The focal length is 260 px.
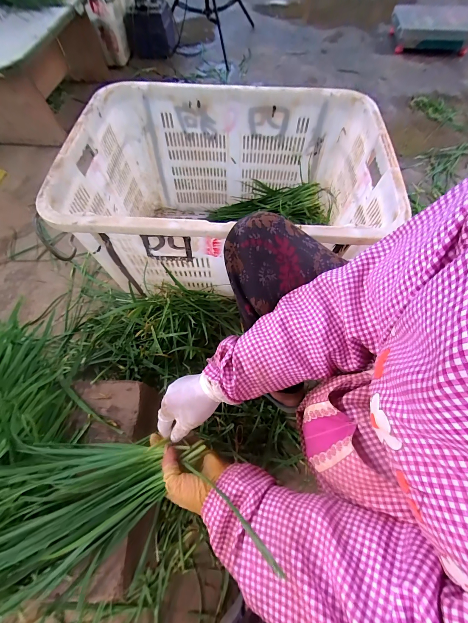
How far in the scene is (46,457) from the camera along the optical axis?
388 mm

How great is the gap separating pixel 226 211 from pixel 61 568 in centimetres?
86.2

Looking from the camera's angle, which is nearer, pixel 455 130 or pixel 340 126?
pixel 340 126

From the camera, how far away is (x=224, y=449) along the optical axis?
588 millimetres

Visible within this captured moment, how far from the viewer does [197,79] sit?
1312mm

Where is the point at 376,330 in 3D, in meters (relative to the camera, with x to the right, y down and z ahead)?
(0.163, 0.022, 0.303)

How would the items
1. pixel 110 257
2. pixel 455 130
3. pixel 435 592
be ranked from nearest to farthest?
pixel 435 592 → pixel 110 257 → pixel 455 130

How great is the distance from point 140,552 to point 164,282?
0.490m

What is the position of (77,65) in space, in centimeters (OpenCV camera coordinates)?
(-68.9, -107.9, 115.0)

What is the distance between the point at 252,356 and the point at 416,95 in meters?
1.770

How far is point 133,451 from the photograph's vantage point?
0.382m

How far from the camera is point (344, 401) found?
0.318m

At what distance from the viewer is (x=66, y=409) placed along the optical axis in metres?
0.452

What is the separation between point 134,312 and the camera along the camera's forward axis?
59.3 cm

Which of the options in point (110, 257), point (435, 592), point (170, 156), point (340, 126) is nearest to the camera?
point (435, 592)

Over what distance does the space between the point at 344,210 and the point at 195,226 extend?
468mm

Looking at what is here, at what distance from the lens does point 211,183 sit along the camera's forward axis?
88.0 centimetres

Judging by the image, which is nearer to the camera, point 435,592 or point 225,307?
point 435,592

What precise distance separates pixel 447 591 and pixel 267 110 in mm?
876

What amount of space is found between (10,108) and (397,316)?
136.7 cm

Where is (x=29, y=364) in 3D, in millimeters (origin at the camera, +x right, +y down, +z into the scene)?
(-363, 94, 468)

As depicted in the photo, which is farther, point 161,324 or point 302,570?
point 161,324

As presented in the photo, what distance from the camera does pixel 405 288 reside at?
9.65 inches
